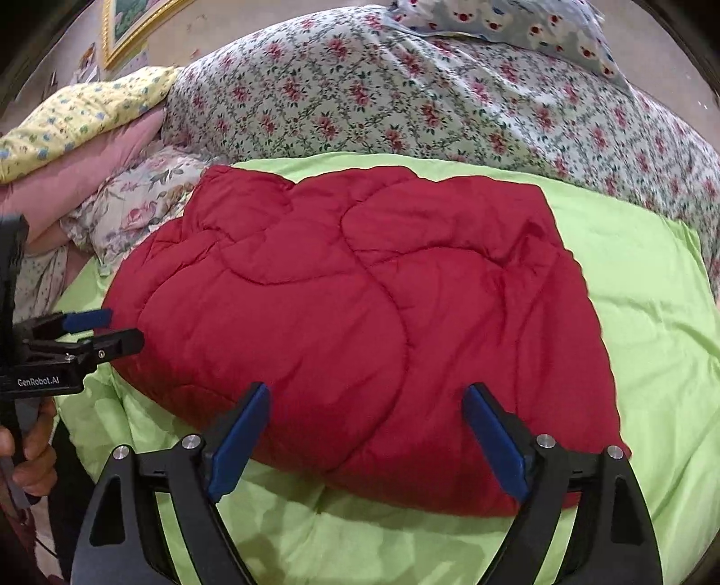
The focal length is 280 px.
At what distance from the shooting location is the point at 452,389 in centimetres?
13.2

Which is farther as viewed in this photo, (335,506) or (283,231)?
(283,231)

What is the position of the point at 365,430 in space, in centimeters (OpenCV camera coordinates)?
(0.0, 6.0, 12.7)

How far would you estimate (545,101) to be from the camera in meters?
0.35

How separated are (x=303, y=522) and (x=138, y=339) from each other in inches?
6.99

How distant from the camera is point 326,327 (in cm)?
15.4

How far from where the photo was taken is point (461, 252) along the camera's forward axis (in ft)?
0.61

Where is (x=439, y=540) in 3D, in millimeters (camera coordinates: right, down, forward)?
(48, 150, 127)

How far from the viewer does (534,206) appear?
24.1 cm

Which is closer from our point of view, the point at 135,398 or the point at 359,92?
the point at 135,398

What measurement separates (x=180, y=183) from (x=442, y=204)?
628 millimetres

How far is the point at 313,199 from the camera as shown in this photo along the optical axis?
0.27m

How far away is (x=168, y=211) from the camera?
1.677 feet

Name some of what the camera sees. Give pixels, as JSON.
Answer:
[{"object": "bear-print pillow", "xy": [517, 22]}, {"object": "pink pillow", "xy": [76, 176]}]

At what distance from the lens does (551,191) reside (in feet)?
1.36

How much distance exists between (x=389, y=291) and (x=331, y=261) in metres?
0.05

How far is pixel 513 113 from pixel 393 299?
1.732 ft

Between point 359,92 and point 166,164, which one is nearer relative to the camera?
point 359,92
